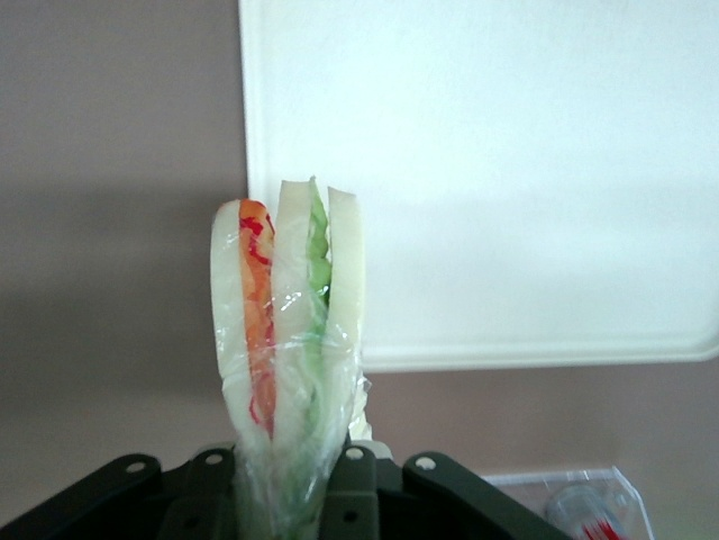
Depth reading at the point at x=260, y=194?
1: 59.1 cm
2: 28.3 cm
2: 28.3 cm
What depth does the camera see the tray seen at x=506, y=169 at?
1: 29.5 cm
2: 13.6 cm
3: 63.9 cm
1: 29.5 cm
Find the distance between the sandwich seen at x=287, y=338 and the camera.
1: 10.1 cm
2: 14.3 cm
2: 14.3 cm
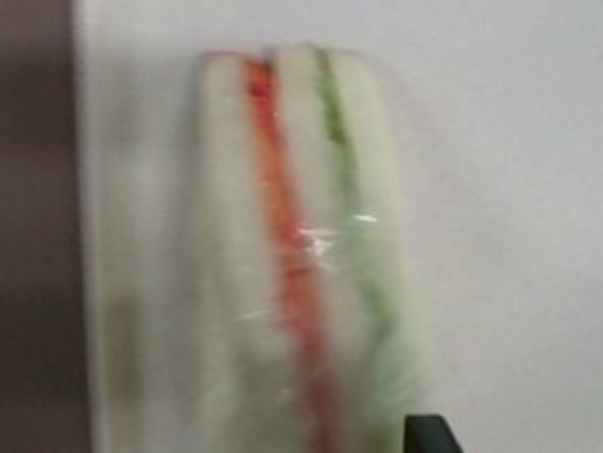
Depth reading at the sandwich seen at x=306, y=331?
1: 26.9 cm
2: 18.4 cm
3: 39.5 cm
2: 18.4 cm
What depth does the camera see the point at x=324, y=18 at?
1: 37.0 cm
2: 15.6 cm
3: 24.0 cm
3: 24.0 cm
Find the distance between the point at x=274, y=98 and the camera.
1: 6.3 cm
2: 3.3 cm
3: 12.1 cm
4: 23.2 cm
4: 23.2 cm
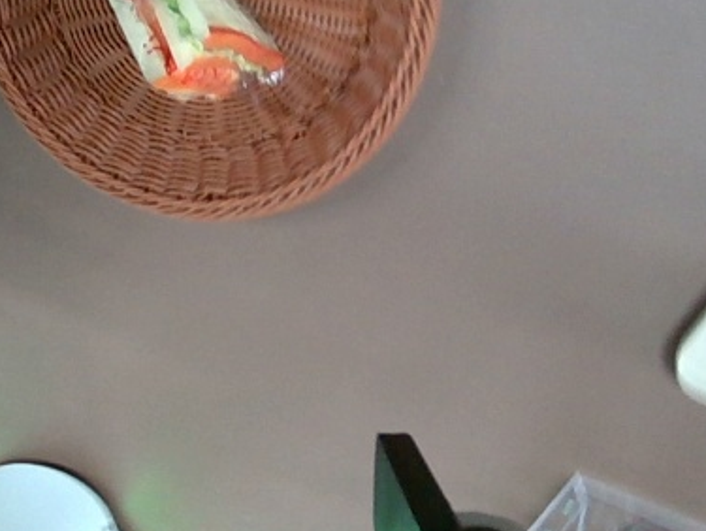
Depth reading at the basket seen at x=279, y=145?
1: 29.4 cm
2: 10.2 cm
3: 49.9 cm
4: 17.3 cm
3: 49.9 cm
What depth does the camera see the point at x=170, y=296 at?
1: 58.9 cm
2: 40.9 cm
1: 58.9 cm
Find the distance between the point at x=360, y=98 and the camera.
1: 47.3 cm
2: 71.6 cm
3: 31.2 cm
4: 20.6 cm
1: 47.3 cm
